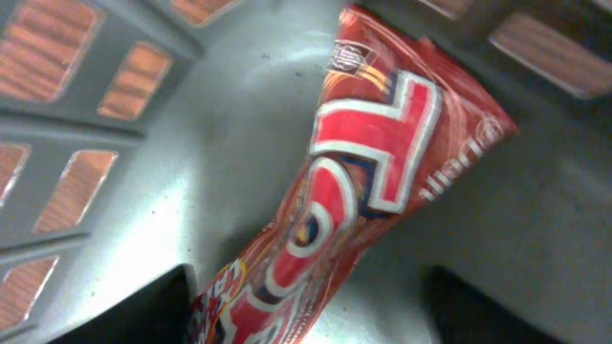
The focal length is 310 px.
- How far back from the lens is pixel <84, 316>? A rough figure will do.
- ~5 in
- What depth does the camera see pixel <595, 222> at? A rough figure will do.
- ~4 in
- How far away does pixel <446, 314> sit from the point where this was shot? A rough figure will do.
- ~3 in
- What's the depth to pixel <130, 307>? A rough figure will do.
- ~3 in
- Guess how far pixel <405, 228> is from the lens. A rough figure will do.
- ~4 in
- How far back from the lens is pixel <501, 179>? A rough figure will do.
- ~4 in
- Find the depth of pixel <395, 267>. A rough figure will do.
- ~4 in
